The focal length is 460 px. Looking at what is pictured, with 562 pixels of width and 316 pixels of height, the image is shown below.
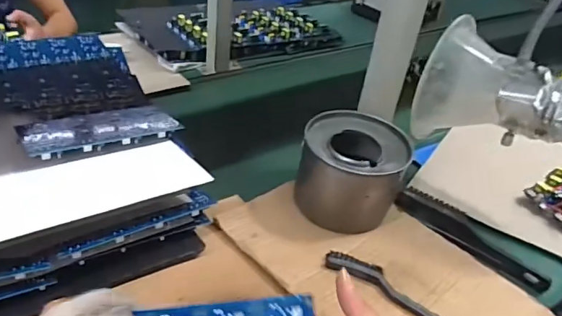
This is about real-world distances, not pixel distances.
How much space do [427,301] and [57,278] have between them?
433 mm

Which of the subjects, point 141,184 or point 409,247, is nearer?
point 141,184

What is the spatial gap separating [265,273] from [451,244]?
264mm

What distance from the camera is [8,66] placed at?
2.269 ft

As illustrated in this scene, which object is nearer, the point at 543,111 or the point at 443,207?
the point at 543,111

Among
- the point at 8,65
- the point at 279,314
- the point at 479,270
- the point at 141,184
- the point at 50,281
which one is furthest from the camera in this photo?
the point at 8,65

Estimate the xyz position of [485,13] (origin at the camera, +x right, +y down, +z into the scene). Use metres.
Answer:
(0.883, -0.624, 2.202)

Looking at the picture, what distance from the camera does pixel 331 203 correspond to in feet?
2.01

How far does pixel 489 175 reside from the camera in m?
0.78

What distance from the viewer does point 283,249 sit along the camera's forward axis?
22.90 inches

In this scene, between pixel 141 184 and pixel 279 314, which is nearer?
pixel 279 314

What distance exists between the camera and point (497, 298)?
57.0cm

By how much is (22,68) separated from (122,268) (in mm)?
385

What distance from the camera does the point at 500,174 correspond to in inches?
30.44

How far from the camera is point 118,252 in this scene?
53.2 cm

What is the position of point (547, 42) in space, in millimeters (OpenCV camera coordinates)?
(826, -351, 1581)

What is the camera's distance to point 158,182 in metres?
0.55

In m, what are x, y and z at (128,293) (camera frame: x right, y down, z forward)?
(-0.171, 0.152, 0.491)

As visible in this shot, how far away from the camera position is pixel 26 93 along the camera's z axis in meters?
0.64

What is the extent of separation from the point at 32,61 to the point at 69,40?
0.10 meters

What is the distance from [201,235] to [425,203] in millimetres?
335

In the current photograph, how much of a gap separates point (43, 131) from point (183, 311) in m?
0.32

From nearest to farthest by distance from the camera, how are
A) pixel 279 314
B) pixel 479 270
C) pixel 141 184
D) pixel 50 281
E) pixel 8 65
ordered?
pixel 279 314 < pixel 50 281 < pixel 141 184 < pixel 479 270 < pixel 8 65
